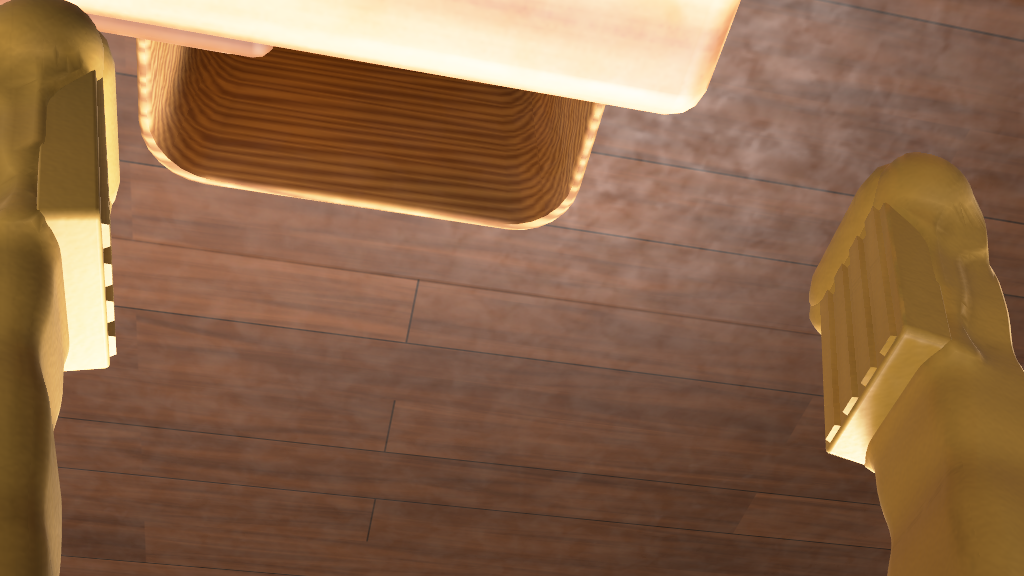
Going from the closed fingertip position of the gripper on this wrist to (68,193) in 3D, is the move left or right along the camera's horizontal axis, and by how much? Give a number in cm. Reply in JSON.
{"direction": "left", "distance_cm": 4.1}

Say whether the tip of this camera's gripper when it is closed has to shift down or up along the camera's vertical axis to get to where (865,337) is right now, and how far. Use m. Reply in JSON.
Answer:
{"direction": "down", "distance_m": 0.023}

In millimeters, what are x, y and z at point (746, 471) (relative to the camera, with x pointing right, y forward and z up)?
(426, 1732, -333)

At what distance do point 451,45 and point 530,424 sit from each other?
54.62 inches

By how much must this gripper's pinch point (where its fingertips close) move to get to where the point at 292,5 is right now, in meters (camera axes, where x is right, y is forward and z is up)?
(-0.059, 0.130, 0.061)

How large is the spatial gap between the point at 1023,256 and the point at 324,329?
3.500 ft

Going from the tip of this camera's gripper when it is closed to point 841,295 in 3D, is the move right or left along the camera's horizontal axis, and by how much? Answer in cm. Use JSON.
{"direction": "right", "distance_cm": 4.7}

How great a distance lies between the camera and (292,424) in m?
1.601

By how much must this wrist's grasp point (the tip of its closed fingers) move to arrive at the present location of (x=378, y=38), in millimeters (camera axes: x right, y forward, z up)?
(-36, 137, 54)

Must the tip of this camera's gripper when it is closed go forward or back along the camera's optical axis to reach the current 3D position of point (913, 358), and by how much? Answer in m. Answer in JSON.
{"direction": "back", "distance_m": 0.027}

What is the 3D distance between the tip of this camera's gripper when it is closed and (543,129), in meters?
0.960

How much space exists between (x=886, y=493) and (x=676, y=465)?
5.417ft

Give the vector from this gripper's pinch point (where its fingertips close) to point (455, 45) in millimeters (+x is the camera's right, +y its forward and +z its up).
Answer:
(-14, 139, 53)

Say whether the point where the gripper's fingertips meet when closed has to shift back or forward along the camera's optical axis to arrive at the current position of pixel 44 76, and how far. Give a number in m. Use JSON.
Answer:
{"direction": "back", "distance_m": 0.029}

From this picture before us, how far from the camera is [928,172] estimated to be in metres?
0.127

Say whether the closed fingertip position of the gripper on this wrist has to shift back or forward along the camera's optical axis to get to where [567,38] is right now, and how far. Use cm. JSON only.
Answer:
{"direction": "forward", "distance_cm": 14.0}

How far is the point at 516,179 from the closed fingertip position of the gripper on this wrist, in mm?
897

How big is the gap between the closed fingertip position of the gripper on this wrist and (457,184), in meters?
0.869

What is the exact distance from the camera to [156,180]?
4.223 feet

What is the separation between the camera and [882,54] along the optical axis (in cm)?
121.6
